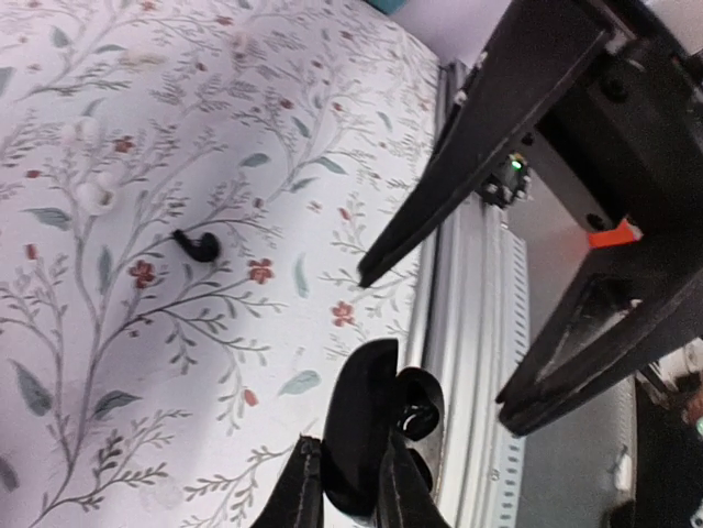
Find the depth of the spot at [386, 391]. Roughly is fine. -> 9cm.
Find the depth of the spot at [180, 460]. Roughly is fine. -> 16cm.
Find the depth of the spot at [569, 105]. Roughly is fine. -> 9cm.
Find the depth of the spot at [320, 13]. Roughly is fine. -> 39cm.
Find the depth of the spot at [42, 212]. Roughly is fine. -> 16cm.
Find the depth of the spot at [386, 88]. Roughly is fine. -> 40cm.
